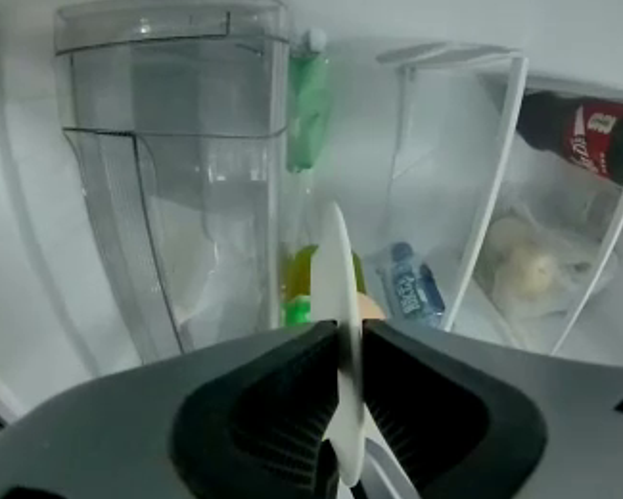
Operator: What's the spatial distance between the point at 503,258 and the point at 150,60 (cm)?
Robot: around 56.6 centimeters
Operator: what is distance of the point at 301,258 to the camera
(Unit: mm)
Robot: around 452 millimeters
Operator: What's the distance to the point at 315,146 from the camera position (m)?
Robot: around 0.332 meters
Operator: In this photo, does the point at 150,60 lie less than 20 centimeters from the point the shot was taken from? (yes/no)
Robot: yes
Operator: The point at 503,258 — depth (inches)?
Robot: around 18.3 inches
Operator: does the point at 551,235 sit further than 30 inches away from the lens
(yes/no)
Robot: no
